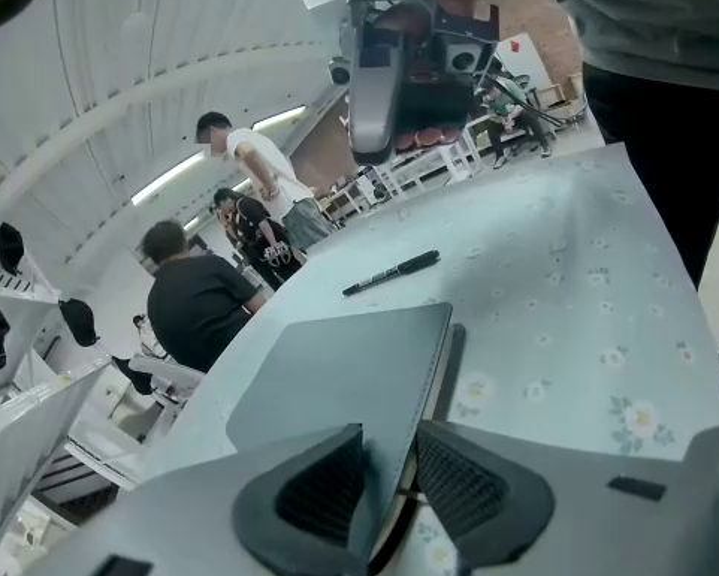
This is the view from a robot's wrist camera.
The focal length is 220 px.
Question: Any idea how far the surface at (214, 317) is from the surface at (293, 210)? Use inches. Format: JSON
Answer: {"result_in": 31.7}

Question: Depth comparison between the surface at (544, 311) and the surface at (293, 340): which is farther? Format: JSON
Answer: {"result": "surface at (293, 340)"}

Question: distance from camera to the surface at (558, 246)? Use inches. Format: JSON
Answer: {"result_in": 5.3}

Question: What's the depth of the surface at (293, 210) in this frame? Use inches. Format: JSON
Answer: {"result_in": 53.7}

